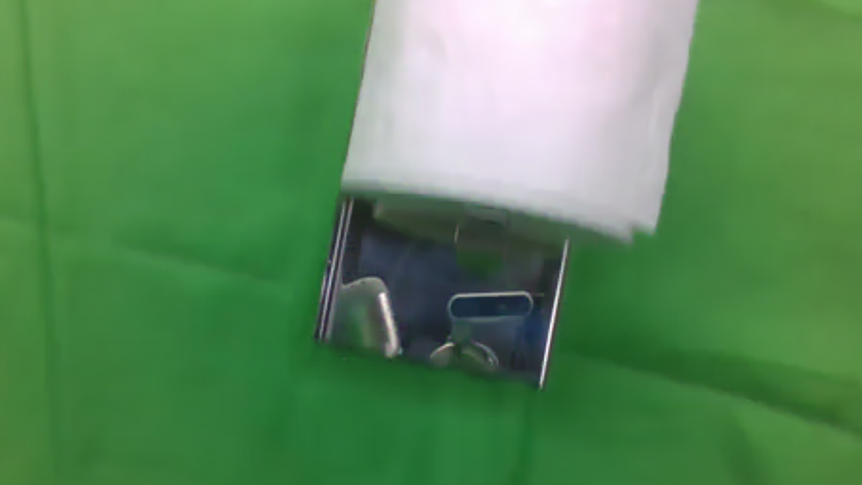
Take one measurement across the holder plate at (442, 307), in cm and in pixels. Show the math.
Actual size ≈ 9.6 cm
Opposite edges: (328, 267), (555, 310)
Size in the image = √((555 - 328)² + (310 - 267)²) = 231 px
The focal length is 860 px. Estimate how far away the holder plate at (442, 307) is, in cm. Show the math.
Distance from the camera = focal length · actual size / size in the image = 860 · 9.6 / 231 = 35.7 cm
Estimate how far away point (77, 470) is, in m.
0.36
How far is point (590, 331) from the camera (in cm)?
36.3
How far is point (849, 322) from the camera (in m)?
0.36
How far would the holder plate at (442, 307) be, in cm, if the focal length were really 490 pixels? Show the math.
Distance from the camera = focal length · actual size / size in the image = 490 · 9.6 / 231 = 20.4 cm
